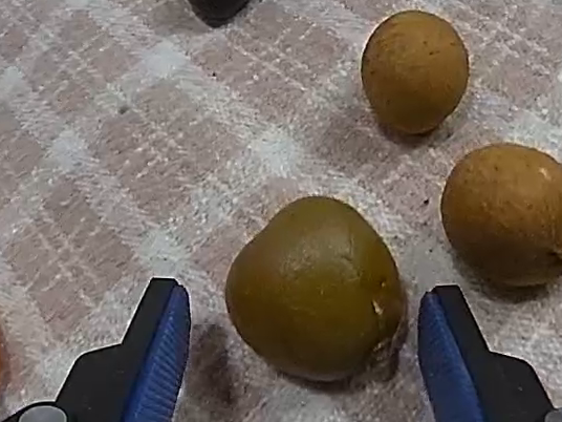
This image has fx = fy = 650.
Question: Going sideways from the right border of the picture to the egg-shaped brown fruit near (516,214), would the path cross the round brown-green fruit near (315,288)'s horizontal position?
Answer: No

Question: In OpenGL-style texture coordinates with v = 0 at the bottom of the image, which has the smaller v, the round brown-green fruit near (315,288) or the egg-shaped brown fruit near (516,214)?
Answer: The round brown-green fruit

Question: After rotating the image 180 degrees, would the egg-shaped brown fruit near (516,214) be shown lower than the round brown-green fruit near (315,288)?
Answer: Yes

Question: If a robot mixed up left and right and fetched what it thought was the right one of the round brown-green fruit near (315,288) and the egg-shaped brown fruit near (516,214) in this image, which would it bring, the egg-shaped brown fruit near (516,214) or the round brown-green fruit near (315,288)?
Answer: The round brown-green fruit

